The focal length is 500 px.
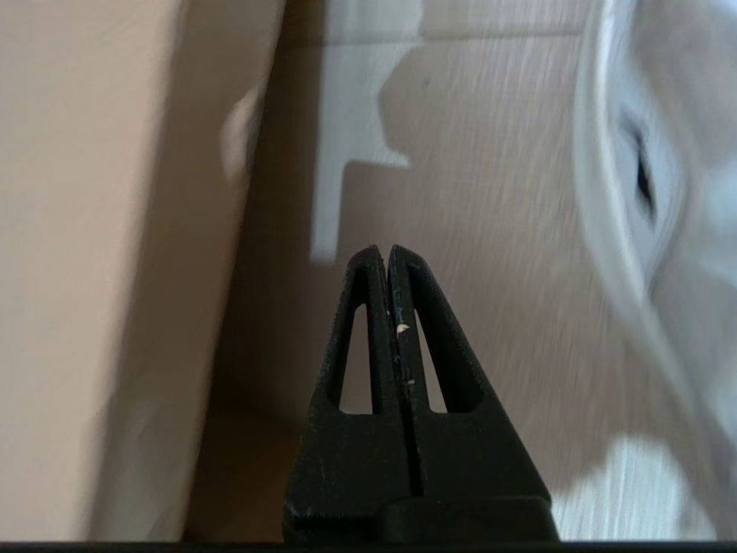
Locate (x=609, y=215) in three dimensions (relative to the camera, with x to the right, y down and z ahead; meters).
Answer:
(0.082, -0.021, 0.172)

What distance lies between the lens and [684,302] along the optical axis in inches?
6.70

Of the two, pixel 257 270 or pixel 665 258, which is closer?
pixel 665 258

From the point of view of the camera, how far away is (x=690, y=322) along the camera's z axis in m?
0.172

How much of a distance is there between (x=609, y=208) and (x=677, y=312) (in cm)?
4.2

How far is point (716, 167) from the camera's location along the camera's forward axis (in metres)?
0.159

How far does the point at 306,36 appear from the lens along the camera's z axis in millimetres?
206

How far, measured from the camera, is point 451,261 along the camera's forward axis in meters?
0.202

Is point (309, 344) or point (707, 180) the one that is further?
point (309, 344)

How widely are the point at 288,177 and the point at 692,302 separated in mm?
166

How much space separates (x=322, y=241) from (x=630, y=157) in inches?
4.98

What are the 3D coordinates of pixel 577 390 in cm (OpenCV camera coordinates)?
(8.4, 4.6, 20.4)

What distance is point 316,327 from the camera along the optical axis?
24.0 cm

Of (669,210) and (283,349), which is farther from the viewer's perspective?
(283,349)

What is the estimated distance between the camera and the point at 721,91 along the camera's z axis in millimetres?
155

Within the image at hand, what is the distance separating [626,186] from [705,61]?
4.2 cm

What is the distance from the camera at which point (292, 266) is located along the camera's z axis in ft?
0.783
